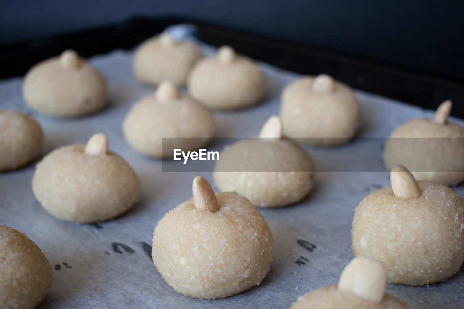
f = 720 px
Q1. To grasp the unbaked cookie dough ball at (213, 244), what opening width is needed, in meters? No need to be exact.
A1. About 0.04m across.

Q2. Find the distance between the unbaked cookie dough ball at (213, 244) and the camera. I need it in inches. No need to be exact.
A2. The unbaked cookie dough ball at (213, 244) sits about 9in away.

